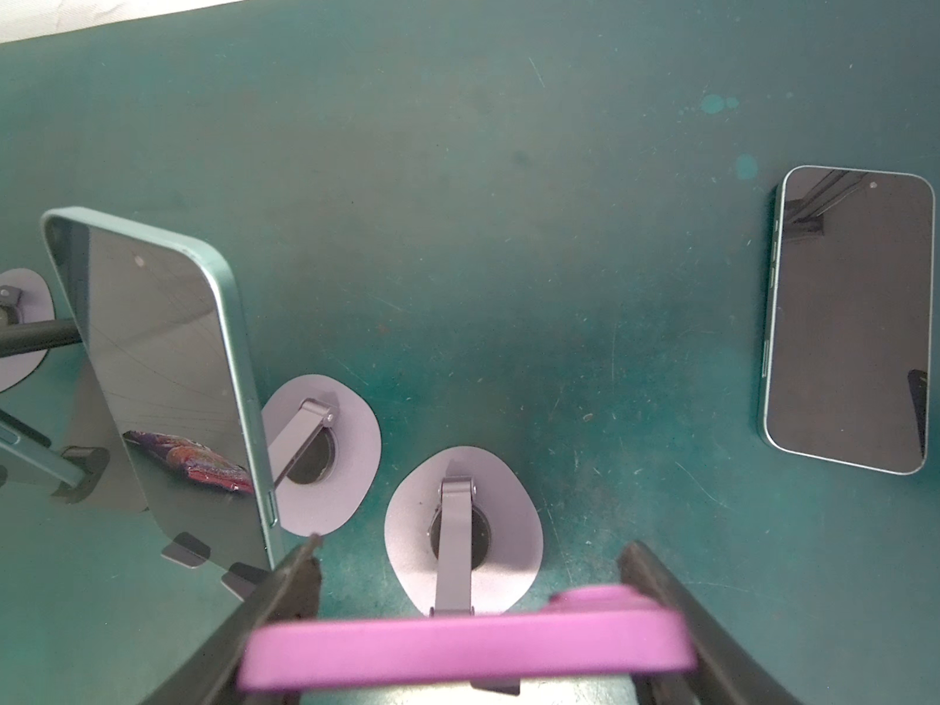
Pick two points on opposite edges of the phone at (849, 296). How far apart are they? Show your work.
Actual size ≈ 14.8 cm
Endpoints: (841, 462), (856, 170)
Size in pixels = sqrt((856 - 841)^2 + (462 - 170)^2) = 292 px
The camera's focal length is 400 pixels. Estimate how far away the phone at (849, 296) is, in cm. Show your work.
Distance from the camera = focal length * actual size / size in pixels = 400 * 14.8 / 292 = 20.3 cm
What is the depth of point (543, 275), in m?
0.24
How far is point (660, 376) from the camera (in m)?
0.22
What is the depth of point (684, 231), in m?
0.23
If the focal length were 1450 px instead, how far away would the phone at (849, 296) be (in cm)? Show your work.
Distance from the camera = focal length * actual size / size in pixels = 1450 * 14.8 / 292 = 73.5 cm
